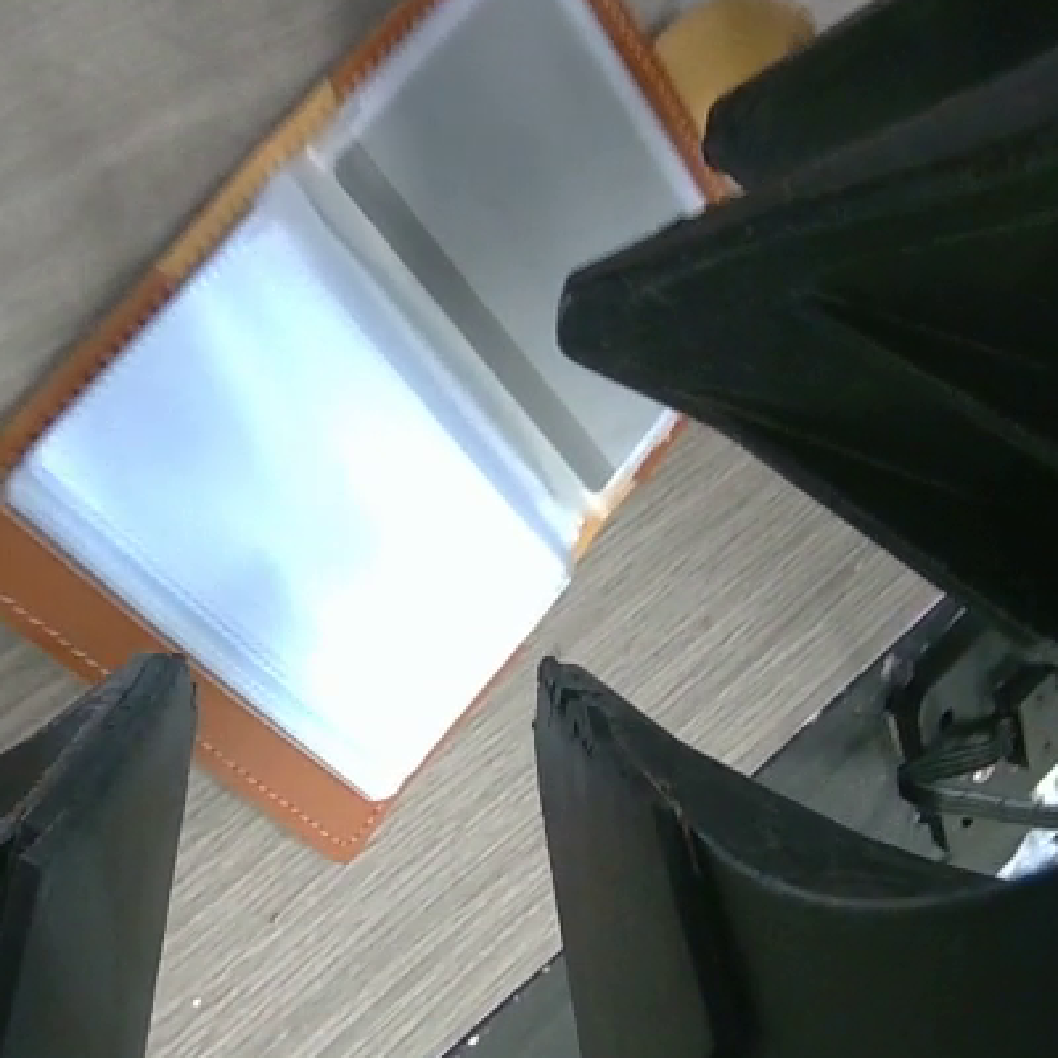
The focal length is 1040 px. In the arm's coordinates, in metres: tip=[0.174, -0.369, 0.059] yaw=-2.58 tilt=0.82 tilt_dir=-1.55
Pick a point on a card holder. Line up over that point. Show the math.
Card holder: at (324, 466)
Going straight down, the gripper lands at: (256, 620)
Offset right in the picture ≈ 0.013 m
Offset up in the picture ≈ 0.026 m
Picture right, in the arm's axes = (cos(yaw), sin(yaw)) = (cos(-2.58), sin(-2.58)) = (-0.846, -0.533)
Picture up, in the arm's axes = (-sin(yaw), cos(yaw)) = (0.533, -0.846)
Move = offset right × picture right + offset up × picture up = 0.013 × (-0.846, -0.533) + 0.026 × (0.533, -0.846) = (0.003, -0.029) m
New position = tip + move = (0.174, -0.369) + (0.003, -0.029) = (0.177, -0.398) m
Length of the move = √(0.003² + (-0.029)²) = 0.029 m
Lined up to begin with (within 0.02 m)? 0.029 ≥ 0.02, so no
